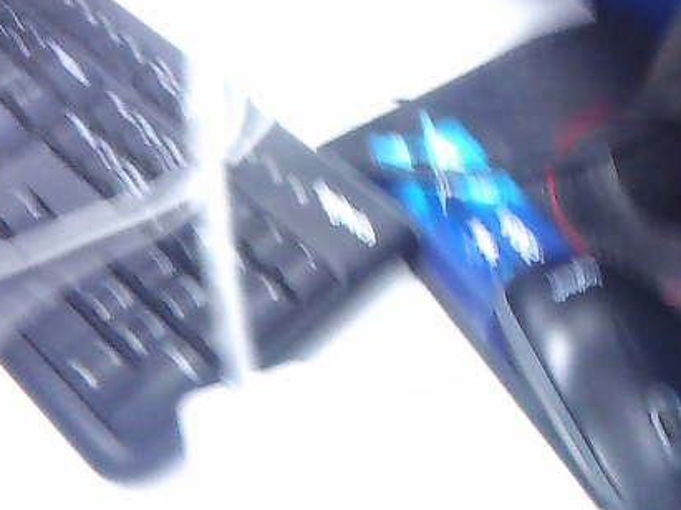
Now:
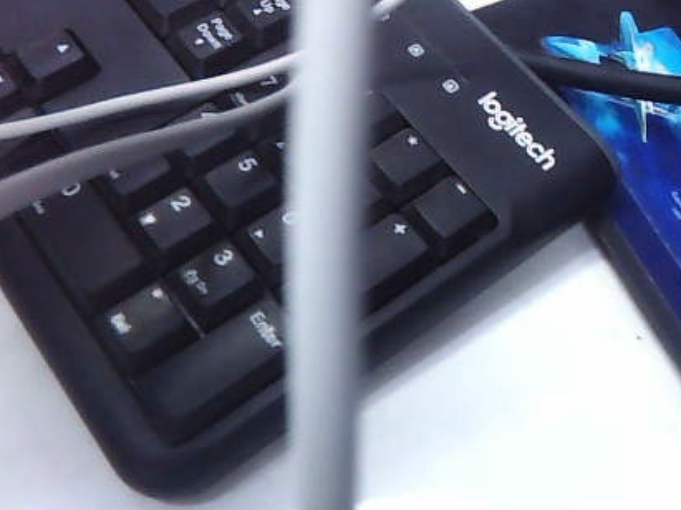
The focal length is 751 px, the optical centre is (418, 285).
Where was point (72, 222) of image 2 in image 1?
[52, 321]
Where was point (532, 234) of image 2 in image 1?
[363, 282]
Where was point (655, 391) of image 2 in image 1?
[463, 375]
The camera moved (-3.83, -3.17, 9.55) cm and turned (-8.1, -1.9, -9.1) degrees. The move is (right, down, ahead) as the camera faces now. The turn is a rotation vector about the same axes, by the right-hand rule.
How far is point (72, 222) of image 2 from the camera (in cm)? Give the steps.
Match in image 1: (52, 321)
Lens distortion: small
Without the rotation = (52, 321) rotated by (8.1, 1.9, 9.1) degrees = (87, 159)
Shift in y = 159 - 222 = -63 px
Pixels from centre = 159 - 285 = -126 px
Depth = (focal length * move down - pixels from centre * move ahead) / shift = (751 * (-3.17) - (-126) * 9.55) / (-63) = (-2380.67 - (-1203.3)) / (-63) = -1177.37 / (-63) = 18.7 cm
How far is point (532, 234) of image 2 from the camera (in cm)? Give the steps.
Match in image 1: (363, 282)
Lens distortion: small
Without the rotation = (363, 282) rotated by (8.1, 1.9, 9.1) degrees = (397, 169)
Shift in x = 397 - 532 = -135 px
Pixels from centre = 397 - 418 = -21 px
Depth = (focal length * move right - pixels from centre * move ahead) / shift = (751 * (-3.83) - (-21) * 9.55) / (-135) = (-2876.33 - (-200.55)) / (-135) = -2675.78 / (-135) = 19.8 cm
